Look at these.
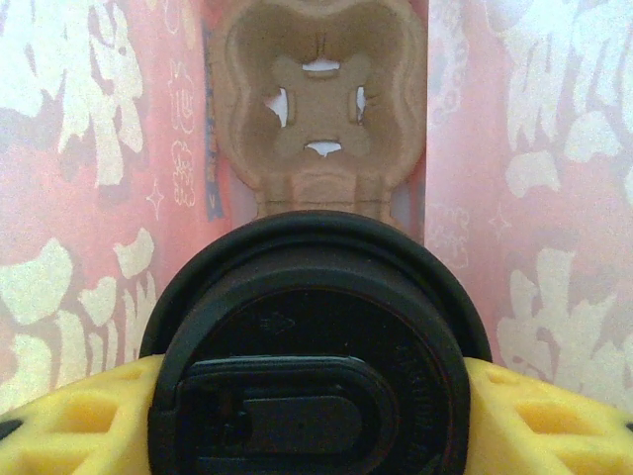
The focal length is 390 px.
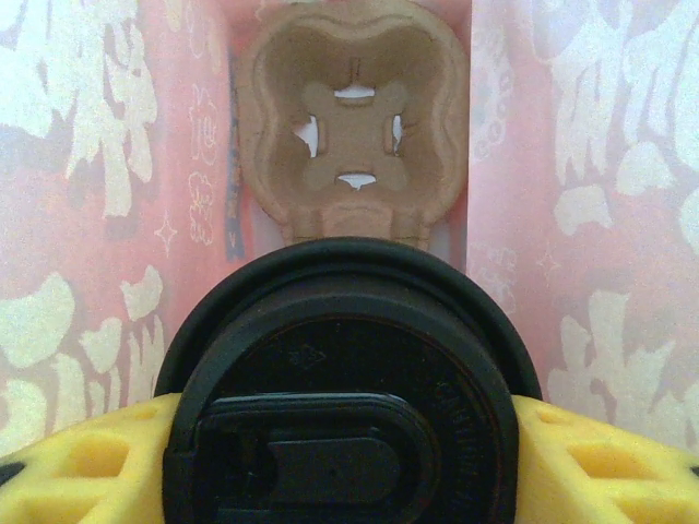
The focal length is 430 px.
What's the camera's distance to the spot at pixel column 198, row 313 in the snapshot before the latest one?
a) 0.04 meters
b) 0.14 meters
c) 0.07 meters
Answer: c
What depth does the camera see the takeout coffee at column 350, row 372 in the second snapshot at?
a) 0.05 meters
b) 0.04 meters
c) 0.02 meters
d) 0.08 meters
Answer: d
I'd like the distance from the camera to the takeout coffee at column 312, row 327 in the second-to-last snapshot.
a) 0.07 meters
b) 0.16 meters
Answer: a
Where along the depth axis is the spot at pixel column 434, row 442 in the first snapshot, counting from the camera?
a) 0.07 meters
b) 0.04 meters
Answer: a
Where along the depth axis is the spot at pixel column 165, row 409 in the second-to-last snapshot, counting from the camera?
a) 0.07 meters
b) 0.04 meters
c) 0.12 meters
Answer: a
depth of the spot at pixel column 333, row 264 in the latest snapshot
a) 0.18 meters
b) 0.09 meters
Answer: b
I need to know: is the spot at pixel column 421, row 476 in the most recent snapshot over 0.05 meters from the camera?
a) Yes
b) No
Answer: a
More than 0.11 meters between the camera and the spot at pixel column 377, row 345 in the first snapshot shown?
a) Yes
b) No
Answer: b
